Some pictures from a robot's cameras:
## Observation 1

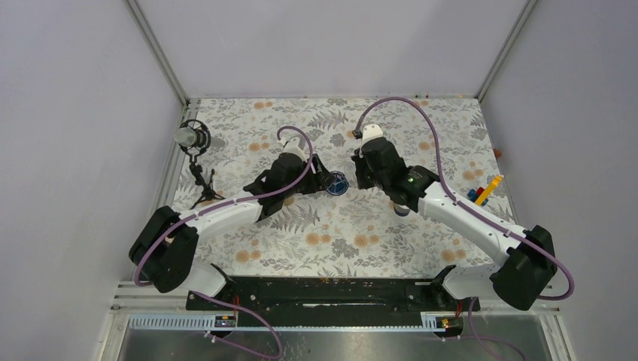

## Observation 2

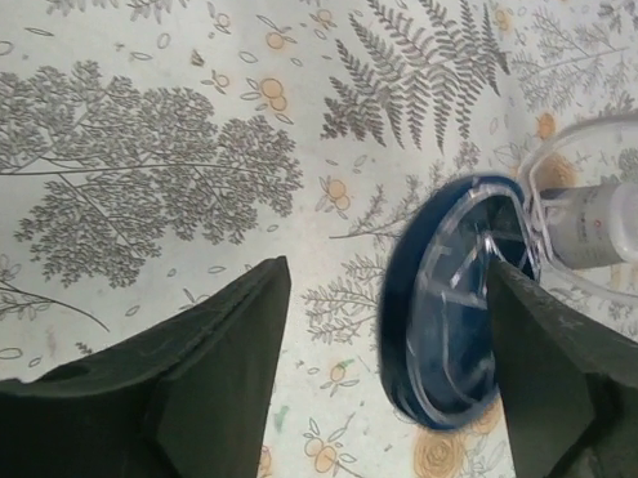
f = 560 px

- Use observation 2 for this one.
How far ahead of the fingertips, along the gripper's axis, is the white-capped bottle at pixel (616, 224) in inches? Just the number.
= 4.7
